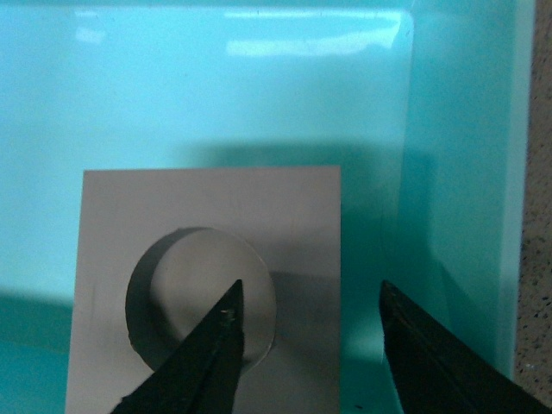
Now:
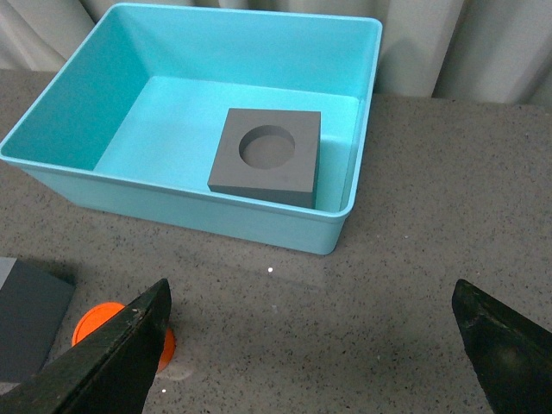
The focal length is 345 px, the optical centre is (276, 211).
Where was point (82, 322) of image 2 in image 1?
out of view
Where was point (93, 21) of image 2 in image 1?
out of view
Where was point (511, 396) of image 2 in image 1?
on the gripper
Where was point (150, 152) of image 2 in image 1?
[5, 202]
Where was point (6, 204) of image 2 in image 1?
out of view
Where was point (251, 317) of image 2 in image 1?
out of view
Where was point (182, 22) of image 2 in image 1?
out of view
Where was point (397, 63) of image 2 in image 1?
out of view
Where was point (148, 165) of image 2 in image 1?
[8, 233]
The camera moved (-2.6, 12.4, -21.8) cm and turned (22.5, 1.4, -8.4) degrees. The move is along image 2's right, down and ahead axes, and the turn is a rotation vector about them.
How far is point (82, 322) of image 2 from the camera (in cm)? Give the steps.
Match in image 1: out of view, so can't triangulate
Estimated depth ≈ 24.8 cm
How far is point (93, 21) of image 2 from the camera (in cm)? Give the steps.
Match in image 1: out of view, so can't triangulate
Estimated depth ≈ 45.5 cm
